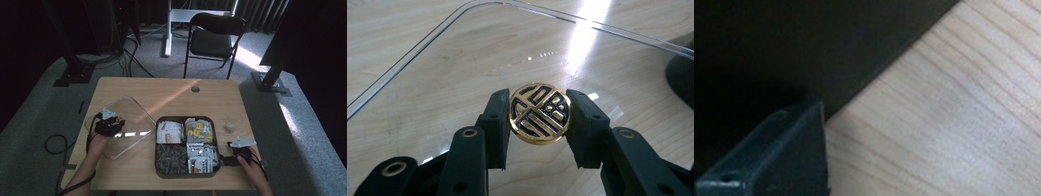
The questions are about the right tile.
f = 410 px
The dark tray wall at (772, 4) lies at roughly 75 mm from the camera.
The range from the camera to the surface at (1015, 76) is 113 mm.
The surface at (930, 189) appears at a camera distance of 101 mm.
In this image, the depth of the surface at (921, 50) is roughly 122 mm.
Seen from the camera, the surface at (1004, 72) lies at a depth of 114 mm.
Checking the surface at (736, 149) against the surface at (987, 68), the one with less depth is the surface at (736, 149).
The surface at (717, 153) appears at a camera distance of 82 mm.
